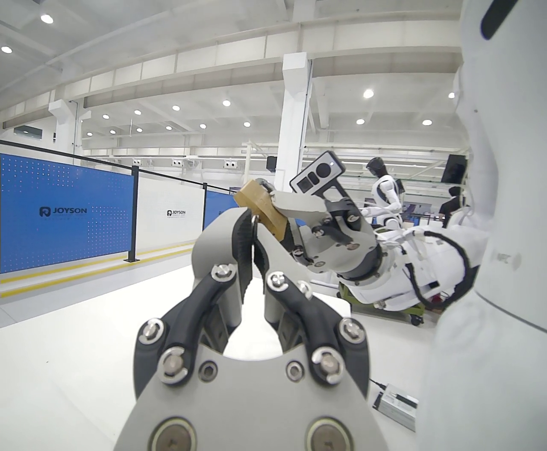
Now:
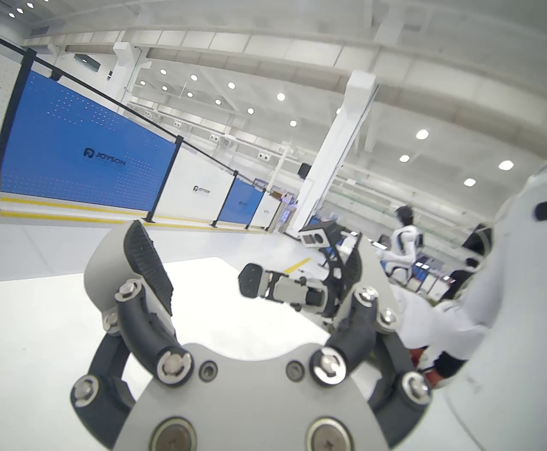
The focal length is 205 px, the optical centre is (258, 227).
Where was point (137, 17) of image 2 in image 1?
[63, 73]
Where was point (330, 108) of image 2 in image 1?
[275, 97]
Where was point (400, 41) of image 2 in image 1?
[318, 13]
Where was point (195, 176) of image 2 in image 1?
[166, 201]
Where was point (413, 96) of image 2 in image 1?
[348, 60]
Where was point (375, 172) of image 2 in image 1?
[338, 142]
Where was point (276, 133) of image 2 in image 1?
[234, 138]
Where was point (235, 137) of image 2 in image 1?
[197, 155]
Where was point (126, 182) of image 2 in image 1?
[95, 229]
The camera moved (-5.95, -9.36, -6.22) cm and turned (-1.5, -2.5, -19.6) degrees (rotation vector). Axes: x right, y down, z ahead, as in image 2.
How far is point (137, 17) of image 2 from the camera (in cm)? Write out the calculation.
Same point in image 1: (63, 73)
Lens distortion: too large to triangulate
Estimated depth ≈ 807.2 cm
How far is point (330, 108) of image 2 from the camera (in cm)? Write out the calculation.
Same point in image 1: (275, 97)
Lens distortion: small
With the camera's turn undone = (275, 97) rotated by (1.5, 2.5, 19.6) degrees = (329, 103)
Shift in y = 103 - 108 = -5 px, too small to triangulate
Estimated depth ≈ 727.6 cm
